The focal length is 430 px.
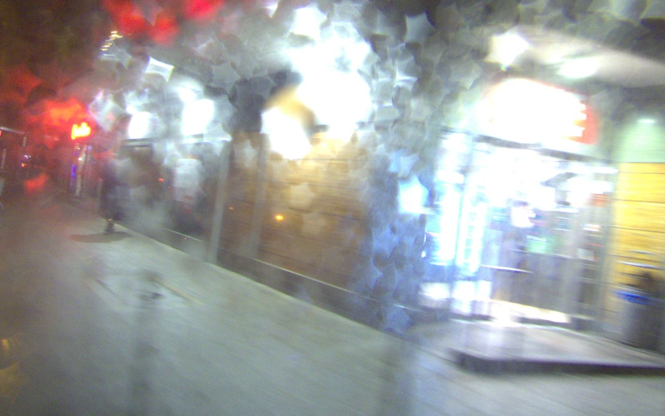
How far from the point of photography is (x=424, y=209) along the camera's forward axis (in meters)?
5.31

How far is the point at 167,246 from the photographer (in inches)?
376

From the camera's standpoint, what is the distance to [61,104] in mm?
14529

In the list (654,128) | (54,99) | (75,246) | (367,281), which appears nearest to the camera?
(367,281)

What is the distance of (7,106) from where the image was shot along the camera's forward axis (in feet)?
36.8

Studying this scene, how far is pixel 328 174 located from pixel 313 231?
2.69 feet

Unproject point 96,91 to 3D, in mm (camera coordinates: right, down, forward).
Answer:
(-6462, -3054, 11408)

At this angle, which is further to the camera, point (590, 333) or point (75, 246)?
point (75, 246)

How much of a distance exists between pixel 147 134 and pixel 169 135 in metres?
1.59

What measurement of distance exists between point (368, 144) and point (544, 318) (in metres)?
3.35

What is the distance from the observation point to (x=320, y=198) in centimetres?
622

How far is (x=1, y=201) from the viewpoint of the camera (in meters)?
9.61

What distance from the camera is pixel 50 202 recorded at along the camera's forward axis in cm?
1638

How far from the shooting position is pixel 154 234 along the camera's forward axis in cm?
1040

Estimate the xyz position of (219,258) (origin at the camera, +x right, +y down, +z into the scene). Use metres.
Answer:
(-2.14, 0.92, 8.04)

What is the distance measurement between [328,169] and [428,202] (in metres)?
1.55

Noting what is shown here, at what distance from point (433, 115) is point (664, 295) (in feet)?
12.1

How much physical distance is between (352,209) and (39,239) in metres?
6.70

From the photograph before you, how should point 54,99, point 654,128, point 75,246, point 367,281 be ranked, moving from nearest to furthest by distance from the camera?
1. point 367,281
2. point 654,128
3. point 75,246
4. point 54,99

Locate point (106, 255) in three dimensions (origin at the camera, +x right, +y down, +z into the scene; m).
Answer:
(-4.07, 0.82, 7.53)

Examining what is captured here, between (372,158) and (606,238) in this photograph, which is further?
(606,238)

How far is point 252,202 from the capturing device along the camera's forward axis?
7459mm

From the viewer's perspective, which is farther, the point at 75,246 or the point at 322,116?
the point at 75,246
